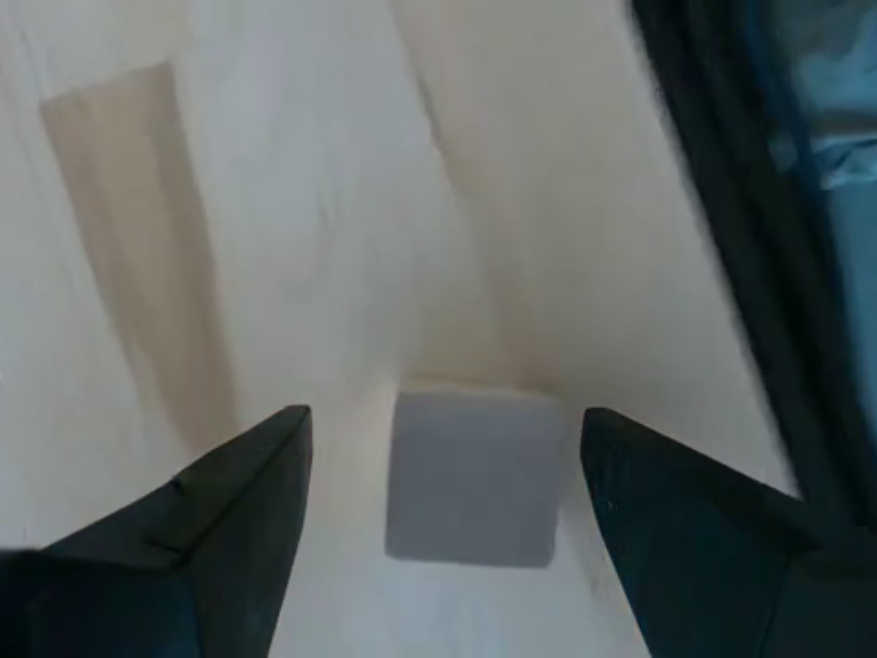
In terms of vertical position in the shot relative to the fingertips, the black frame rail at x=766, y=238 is further up.
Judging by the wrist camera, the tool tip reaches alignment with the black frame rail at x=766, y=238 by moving up.
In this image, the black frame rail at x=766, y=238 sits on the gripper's right.
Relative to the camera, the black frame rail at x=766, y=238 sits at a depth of 14 cm.
